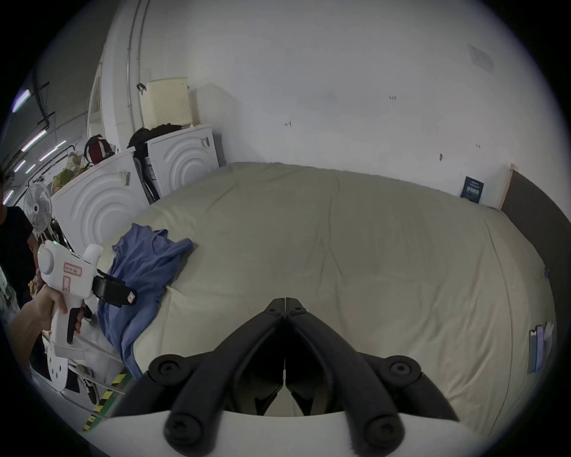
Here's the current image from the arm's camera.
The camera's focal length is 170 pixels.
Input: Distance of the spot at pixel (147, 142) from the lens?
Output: 67 cm
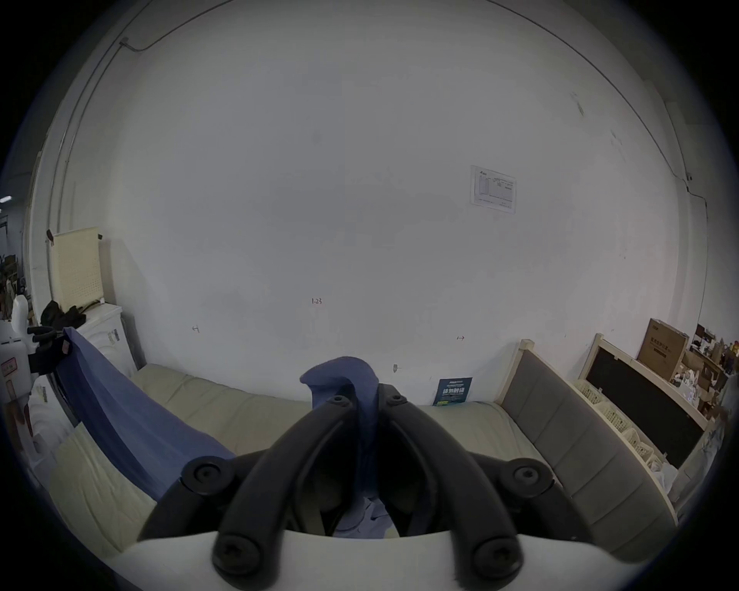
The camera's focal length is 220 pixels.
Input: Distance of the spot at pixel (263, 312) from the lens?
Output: 83 cm
